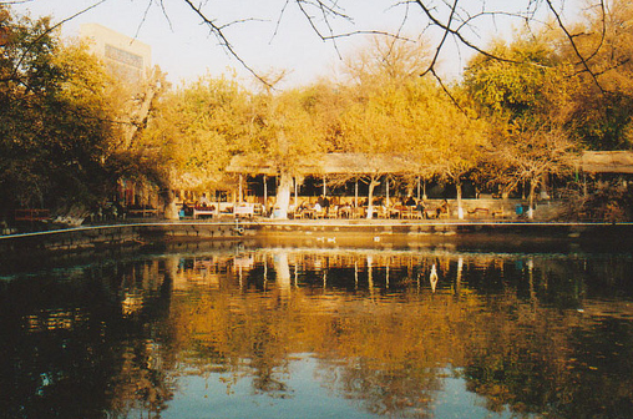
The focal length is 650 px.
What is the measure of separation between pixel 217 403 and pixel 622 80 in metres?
33.7

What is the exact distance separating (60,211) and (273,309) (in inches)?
733

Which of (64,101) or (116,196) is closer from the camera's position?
(64,101)

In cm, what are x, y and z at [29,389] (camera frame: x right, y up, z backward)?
(-332, -208, -756)

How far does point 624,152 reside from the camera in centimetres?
3844

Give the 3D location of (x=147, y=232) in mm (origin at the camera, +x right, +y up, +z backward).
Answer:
(-7919, -1079, -30620)

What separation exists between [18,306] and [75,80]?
15.5 meters

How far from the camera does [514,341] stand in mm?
10187

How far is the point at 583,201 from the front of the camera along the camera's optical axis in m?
34.2

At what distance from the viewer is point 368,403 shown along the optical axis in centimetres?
721

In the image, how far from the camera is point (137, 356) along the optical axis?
30.2 feet

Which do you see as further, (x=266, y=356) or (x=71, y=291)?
(x=71, y=291)

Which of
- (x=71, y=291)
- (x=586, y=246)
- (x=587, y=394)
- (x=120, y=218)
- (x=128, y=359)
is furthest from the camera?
(x=120, y=218)

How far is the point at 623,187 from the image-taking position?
35114 millimetres

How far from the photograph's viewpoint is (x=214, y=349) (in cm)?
953

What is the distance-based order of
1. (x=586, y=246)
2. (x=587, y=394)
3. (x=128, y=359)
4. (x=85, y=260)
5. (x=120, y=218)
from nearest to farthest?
1. (x=587, y=394)
2. (x=128, y=359)
3. (x=85, y=260)
4. (x=586, y=246)
5. (x=120, y=218)

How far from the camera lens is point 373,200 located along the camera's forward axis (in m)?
43.3

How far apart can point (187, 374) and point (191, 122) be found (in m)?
32.7

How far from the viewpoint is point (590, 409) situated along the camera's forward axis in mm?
7003

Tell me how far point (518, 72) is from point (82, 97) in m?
25.8

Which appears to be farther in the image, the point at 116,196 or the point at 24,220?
the point at 116,196

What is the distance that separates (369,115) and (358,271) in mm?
22890

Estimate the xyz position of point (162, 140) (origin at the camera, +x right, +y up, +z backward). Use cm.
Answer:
(-790, 355, -3345)
